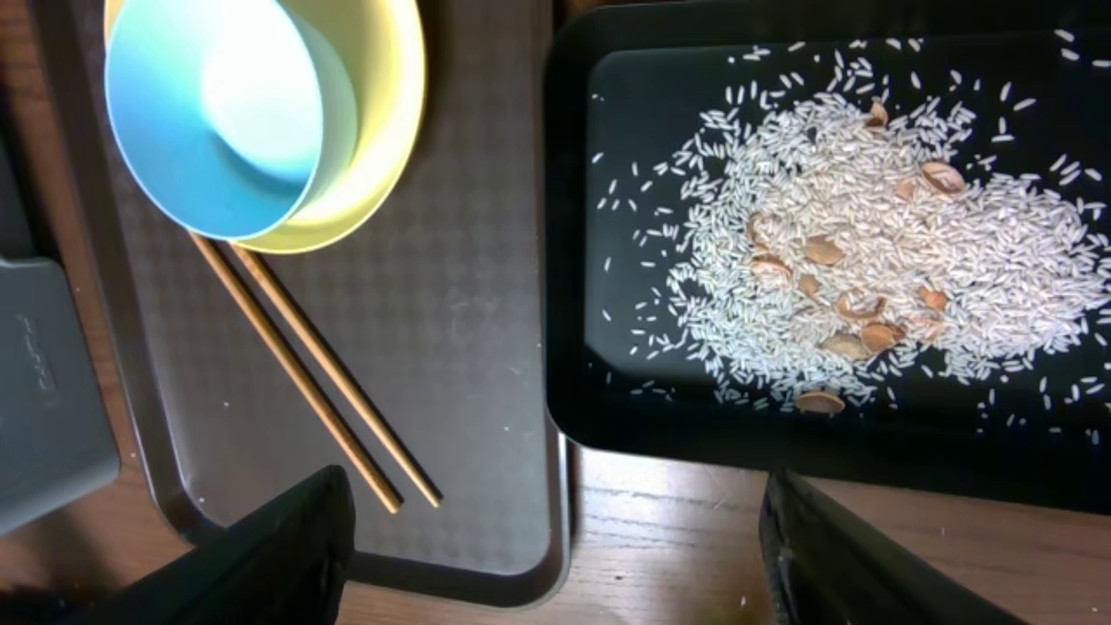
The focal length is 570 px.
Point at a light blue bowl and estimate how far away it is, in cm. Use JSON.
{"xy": [230, 106], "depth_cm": 30.1}
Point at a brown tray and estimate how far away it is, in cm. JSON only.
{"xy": [419, 294], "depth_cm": 30.6}
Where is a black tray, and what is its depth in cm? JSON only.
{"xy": [643, 72], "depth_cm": 24.7}
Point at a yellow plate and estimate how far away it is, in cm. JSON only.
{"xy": [391, 122], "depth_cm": 27.7}
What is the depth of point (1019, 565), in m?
0.264
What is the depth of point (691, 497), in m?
0.299
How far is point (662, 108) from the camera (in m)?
0.249
